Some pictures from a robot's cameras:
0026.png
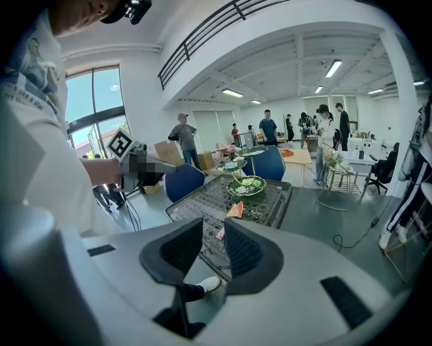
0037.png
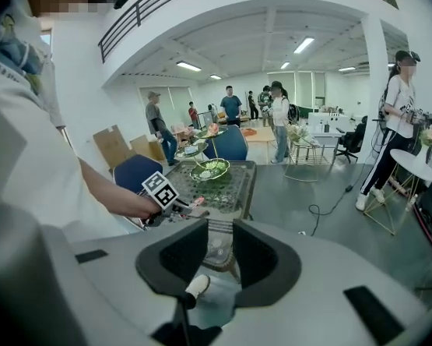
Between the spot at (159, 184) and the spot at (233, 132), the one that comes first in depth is the spot at (159, 184).
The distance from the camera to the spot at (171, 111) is 446 centimeters.
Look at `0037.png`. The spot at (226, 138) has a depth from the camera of 105 centimeters.
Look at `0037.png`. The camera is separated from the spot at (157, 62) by 235 centimeters.
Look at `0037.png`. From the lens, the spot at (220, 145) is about 109 centimeters away.
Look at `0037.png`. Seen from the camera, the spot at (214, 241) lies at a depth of 38 centimeters.
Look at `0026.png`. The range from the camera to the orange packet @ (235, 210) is 45 centimeters.
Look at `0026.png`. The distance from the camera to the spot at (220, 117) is 507 centimeters.
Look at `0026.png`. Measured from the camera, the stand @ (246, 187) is 64 centimeters away.
